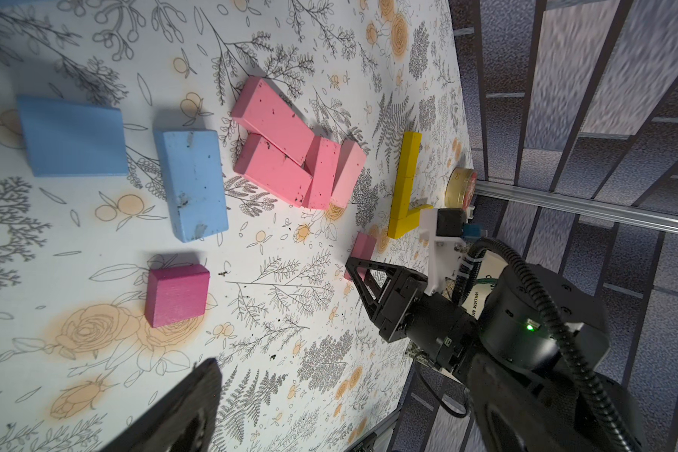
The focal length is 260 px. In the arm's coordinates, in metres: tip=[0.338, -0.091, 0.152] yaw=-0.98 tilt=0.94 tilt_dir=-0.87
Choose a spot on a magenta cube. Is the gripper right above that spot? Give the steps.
Magenta cube: at (177, 295)
Spot straight below the gripper: (181, 259)
Offset right in the picture ≈ -0.011 m
Offset up in the picture ≈ -0.013 m
Picture right, in the arm's axes = (cos(yaw), sin(yaw)) = (cos(-0.98), sin(-0.98)) = (0.557, -0.830)
Picture up, in the arm's axes = (-sin(yaw), cos(yaw)) = (0.830, 0.557)
Move = offset right × picture right + offset up × picture up = -0.011 × (0.557, -0.830) + (-0.013) × (0.830, 0.557) = (-0.017, 0.002) m
New position = tip + move = (0.338, -0.091) + (-0.017, 0.002) = (0.321, -0.089) m
Length of the move = √((-0.017)² + 0.002²) = 0.017 m
Lined up (within 0.02 m)? 0.017 < 0.02, so yes
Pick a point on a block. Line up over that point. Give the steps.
Block: at (364, 245)
Spot straight below the gripper: (181, 259)
Offset right in the picture ≈ 0.202 m
Offset up in the picture ≈ -0.065 m (measured in the arm's xy plane; from this camera angle, the point appears above the landing spot)
Picture right, in the arm's axes = (cos(yaw), sin(yaw)) = (cos(-0.98), sin(-0.98)) = (0.557, -0.830)
Picture up, in the arm's axes = (-sin(yaw), cos(yaw)) = (0.830, 0.557)
Move = offset right × picture right + offset up × picture up = 0.202 × (0.557, -0.830) + (-0.065) × (0.830, 0.557) = (0.059, -0.204) m
New position = tip + move = (0.338, -0.091) + (0.059, -0.204) = (0.397, -0.295) m
Length of the move = √(0.059² + (-0.204)²) = 0.212 m
Lined up before moving (within 0.02 m)? 0.212 ≥ 0.02, so no
